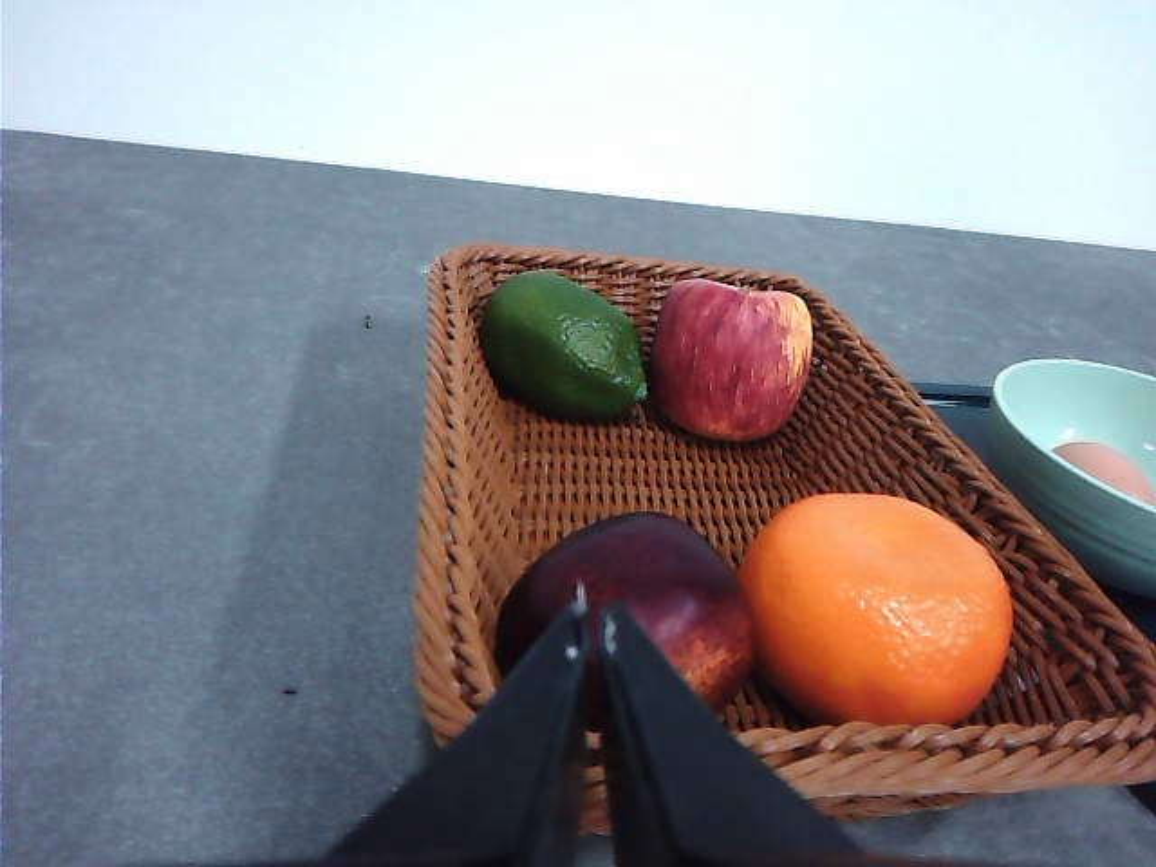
Shifting the green fruit at (x=560, y=347) which way, right or left in the camera view, would widen the horizontal gap between it and the orange at (x=880, y=605)?
Left.

To shift the view from the green fruit at (x=560, y=347) toward the orange at (x=880, y=605), should the camera pan left or right?
Right.

With view-space z negative in front of the camera, would the green fruit at (x=560, y=347) or the orange at (x=880, y=605) have a z of smaller magnitude? Answer the orange at (x=880, y=605) or the green fruit at (x=560, y=347).
The orange.

